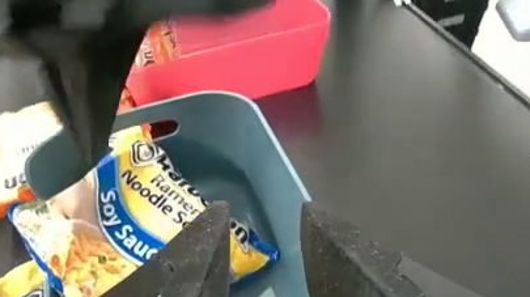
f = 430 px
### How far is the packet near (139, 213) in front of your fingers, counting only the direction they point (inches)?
4.4in.

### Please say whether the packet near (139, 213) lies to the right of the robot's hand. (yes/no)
No.

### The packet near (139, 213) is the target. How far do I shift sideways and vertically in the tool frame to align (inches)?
2.3in to the left; 2.4in down.

